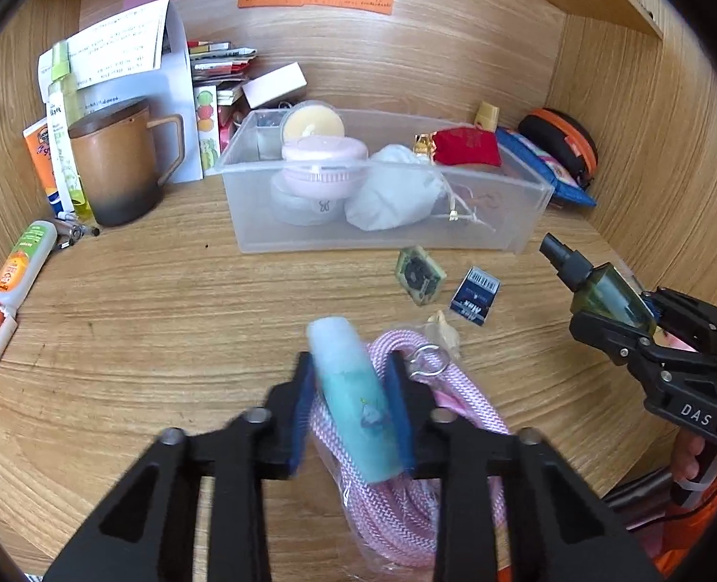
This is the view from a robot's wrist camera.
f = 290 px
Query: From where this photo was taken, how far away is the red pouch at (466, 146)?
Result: ~0.238 m
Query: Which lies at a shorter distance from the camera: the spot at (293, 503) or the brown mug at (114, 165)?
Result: The spot at (293, 503)
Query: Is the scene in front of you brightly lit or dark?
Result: Brightly lit
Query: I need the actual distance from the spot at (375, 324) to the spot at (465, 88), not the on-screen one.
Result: ~0.422 m
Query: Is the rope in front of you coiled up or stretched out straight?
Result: The rope is coiled up into a bundle.
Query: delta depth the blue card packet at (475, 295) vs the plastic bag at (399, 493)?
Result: ~0.101 m
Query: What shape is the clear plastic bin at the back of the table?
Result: Rectangular, with an open top
